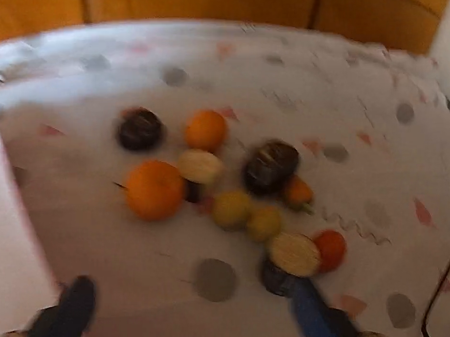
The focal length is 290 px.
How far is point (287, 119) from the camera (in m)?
0.30
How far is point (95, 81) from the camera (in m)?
0.30
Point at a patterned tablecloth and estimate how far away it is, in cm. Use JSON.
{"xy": [291, 96], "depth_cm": 33.5}
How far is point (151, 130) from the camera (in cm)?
24.2
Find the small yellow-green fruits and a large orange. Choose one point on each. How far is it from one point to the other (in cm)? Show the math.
Small yellow-green fruits: pixel (232, 210), depth ~ 19.9 cm
Large orange: pixel (154, 189), depth ~ 18.7 cm
Gap in the image plane ~ 5.3 cm
Depth gap = 19.9 - 18.7 = 1.2 cm
Distance = sqrt(gap in the image plane**2 + depth gap**2) = sqrt(5.3**2 + 1.2**2) = 5.4 cm
